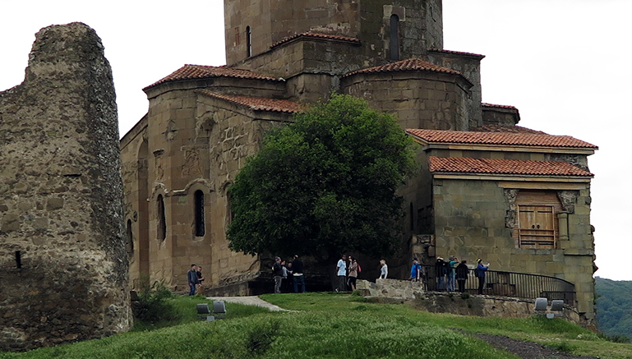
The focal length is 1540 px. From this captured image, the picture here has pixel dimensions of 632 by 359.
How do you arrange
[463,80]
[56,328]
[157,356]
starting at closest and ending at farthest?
[157,356]
[56,328]
[463,80]

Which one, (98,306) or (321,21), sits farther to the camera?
(321,21)

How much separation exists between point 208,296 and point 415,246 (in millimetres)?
5294

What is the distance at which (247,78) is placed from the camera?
145ft

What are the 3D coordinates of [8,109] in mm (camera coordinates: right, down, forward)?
(-5350, -1212, 26554)

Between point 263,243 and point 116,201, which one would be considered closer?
point 116,201

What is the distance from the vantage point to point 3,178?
86.1 feet

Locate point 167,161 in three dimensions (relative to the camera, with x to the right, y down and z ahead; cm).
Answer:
(-422, -51, 4351)

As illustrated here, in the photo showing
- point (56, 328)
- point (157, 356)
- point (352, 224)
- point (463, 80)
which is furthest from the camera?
point (463, 80)

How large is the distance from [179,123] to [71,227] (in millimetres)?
17619

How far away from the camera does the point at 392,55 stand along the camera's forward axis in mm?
46038

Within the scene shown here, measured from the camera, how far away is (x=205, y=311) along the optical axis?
29929 millimetres

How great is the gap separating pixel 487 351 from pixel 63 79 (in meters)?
8.58

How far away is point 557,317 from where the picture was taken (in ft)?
116

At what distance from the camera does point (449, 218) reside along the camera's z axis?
38551mm

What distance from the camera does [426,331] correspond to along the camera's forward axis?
1024 inches

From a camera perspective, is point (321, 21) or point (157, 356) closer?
point (157, 356)

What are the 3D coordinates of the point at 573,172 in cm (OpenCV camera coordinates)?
(659, -18, 3970)

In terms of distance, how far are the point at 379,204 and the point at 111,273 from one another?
12553 millimetres

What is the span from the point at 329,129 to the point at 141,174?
8.72m

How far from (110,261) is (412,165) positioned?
1378cm

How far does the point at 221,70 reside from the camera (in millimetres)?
44390

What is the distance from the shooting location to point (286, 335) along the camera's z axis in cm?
2515
